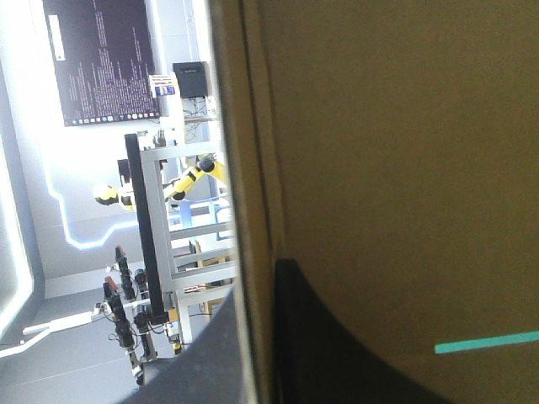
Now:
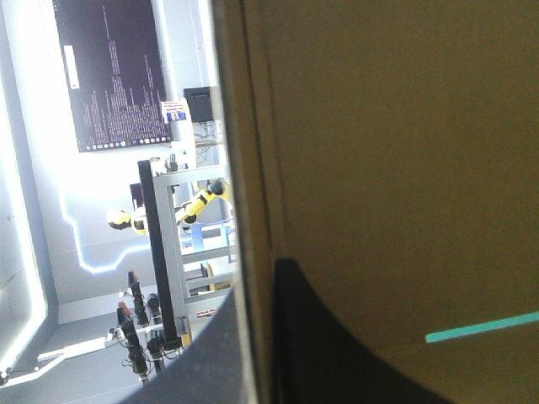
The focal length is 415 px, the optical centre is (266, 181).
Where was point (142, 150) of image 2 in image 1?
[130, 125]
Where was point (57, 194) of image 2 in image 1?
[43, 169]
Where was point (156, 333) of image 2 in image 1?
[143, 308]
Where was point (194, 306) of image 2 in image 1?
[182, 282]
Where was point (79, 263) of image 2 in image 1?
[66, 238]
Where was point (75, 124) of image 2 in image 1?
[60, 97]
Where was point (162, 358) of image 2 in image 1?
[149, 333]
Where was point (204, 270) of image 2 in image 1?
[192, 247]
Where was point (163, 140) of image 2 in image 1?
[151, 115]
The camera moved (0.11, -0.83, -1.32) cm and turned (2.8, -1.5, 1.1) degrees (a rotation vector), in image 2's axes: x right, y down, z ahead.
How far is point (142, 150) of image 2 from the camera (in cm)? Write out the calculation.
Match in image 1: (130, 125)
Lens distortion: small
Without the rotation = (130, 125) rotated by (-2.8, 1.5, -1.1) degrees = (142, 148)
Shift in y = 148 - 150 = -2 px, too small to triangulate
Estimated depth ≈ 443.0 cm
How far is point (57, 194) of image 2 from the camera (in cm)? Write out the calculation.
Match in image 1: (43, 169)
Lens distortion: small
Without the rotation = (43, 169) rotated by (-2.8, 1.5, -1.1) degrees = (57, 193)
Shift in y = 193 - 194 = -1 px, too small to triangulate
Estimated depth ≈ 432.8 cm
